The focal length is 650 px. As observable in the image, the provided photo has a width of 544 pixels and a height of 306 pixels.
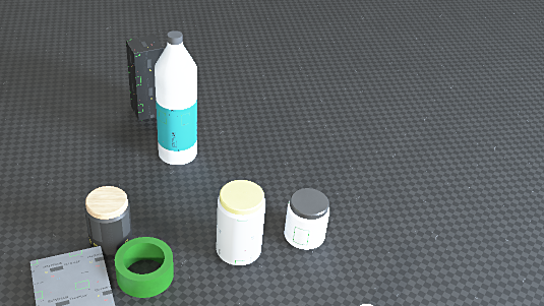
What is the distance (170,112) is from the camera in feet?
4.552

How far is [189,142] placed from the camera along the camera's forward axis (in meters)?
1.457

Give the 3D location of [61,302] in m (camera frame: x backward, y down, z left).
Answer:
(-1.139, 0.262, 0.369)

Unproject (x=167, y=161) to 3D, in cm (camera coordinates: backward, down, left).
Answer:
(-148.0, 1.8, 23.8)

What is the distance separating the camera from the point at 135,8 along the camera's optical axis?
202.1 cm

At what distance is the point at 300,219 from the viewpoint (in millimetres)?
1264

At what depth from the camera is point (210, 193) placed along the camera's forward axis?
141.9 cm

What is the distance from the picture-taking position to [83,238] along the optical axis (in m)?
1.294

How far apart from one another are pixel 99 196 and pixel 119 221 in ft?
0.202

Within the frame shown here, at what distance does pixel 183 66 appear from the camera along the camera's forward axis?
4.374 ft

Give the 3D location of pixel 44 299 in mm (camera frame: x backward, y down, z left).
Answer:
(-1141, 257, 400)

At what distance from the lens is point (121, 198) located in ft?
4.025

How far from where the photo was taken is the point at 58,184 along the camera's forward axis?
55.30 inches
